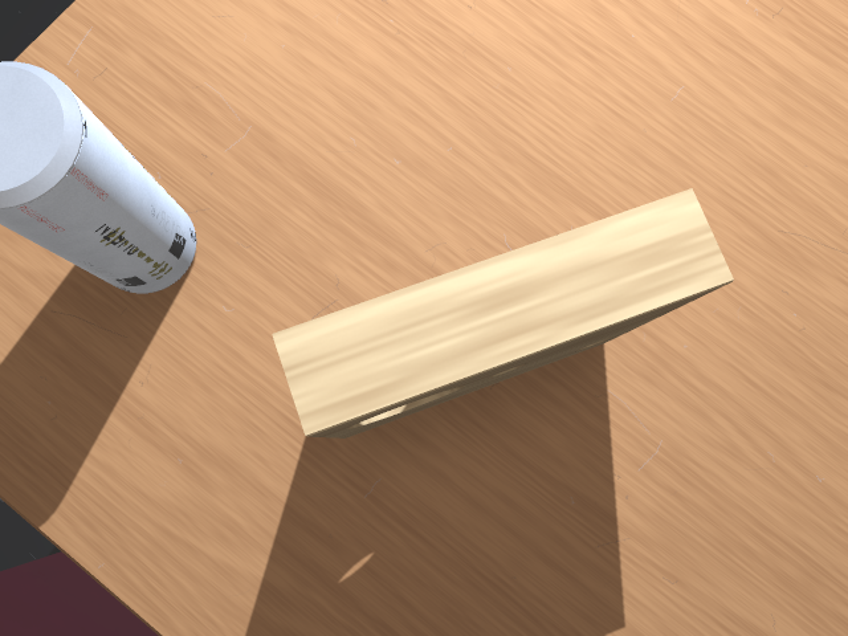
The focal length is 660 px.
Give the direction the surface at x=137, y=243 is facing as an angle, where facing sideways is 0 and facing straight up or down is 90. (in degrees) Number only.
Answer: 0
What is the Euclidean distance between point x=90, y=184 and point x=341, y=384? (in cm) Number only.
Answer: 12.0
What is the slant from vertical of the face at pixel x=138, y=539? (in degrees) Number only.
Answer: 90
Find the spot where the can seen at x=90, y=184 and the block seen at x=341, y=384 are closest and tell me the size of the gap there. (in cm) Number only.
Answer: 9.0
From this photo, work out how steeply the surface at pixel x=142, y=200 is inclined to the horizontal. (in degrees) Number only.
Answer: 90
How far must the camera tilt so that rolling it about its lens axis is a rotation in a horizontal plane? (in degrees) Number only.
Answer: 11
